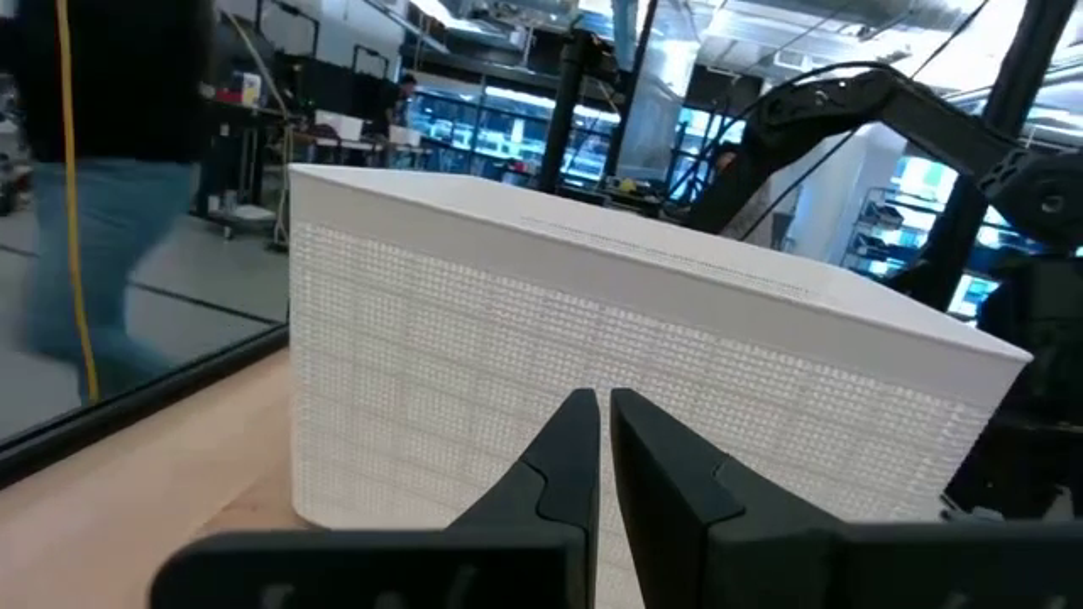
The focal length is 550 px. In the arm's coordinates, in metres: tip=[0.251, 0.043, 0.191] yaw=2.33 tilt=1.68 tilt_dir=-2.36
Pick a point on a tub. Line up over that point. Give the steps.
Tub: pixel (626, 373)
Where the gripper would land: below the picture
Offset right in the picture ≈ 0.031 m
Offset up in the picture ≈ 0.122 m
Picture right, in the arm's axes = (cos(yaw), sin(yaw)) = (cos(2.33), sin(2.33)) = (-0.688, 0.725)
Picture up, in the arm's axes = (-sin(yaw), cos(yaw)) = (-0.725, -0.688)
Move = offset right × picture right + offset up × picture up = 0.031 × (-0.688, 0.725) + 0.122 × (-0.725, -0.688) = (-0.110, -0.061) m
New position = tip + move = (0.251, 0.043) + (-0.110, -0.061) = (0.141, -0.018) m
Distance to move = √((-0.110)² + (-0.061)²) = 0.126 m
Lined up before moving (within 0.02 m)? 0.126 ≥ 0.02, so no
